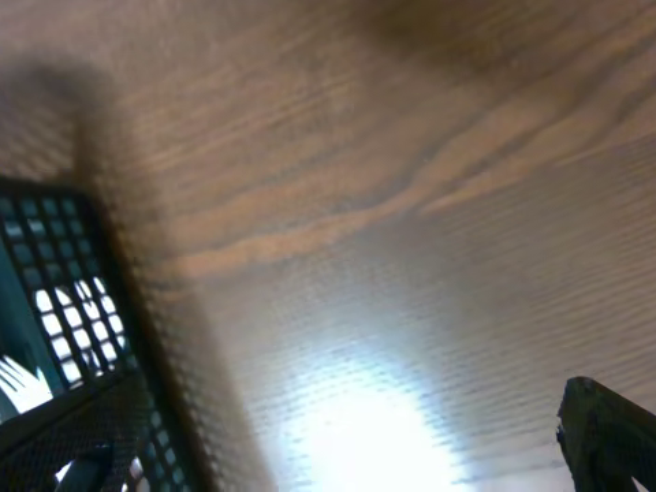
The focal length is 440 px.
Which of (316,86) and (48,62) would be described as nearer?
(316,86)

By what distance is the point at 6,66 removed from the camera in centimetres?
28.6

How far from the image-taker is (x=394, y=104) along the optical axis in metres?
0.246

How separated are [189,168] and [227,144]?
1.12 inches

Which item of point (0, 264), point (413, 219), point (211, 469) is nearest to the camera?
point (0, 264)

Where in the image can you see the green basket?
(12, 301)

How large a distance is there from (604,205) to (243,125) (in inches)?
8.16

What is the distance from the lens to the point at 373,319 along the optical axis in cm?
26.1

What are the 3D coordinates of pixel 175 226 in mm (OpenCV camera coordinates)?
(-93, -12, 278)

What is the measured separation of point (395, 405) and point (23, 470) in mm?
226

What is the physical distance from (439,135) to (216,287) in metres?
0.160

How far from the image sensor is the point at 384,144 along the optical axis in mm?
249

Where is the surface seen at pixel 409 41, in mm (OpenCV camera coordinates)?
(45, -113, 241)

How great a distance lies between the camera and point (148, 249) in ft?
0.928

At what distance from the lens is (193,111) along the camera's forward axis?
0.268 meters

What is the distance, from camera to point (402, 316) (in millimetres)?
258

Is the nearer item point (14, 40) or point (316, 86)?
point (316, 86)

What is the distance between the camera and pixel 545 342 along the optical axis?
244mm
